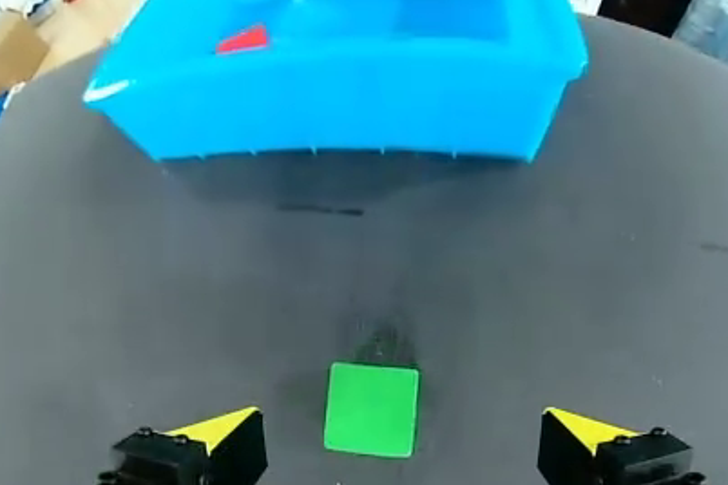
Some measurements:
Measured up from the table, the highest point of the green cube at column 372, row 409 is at 2.8 cm.
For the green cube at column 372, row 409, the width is 2.9 cm.
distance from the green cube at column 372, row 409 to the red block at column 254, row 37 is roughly 19.6 cm
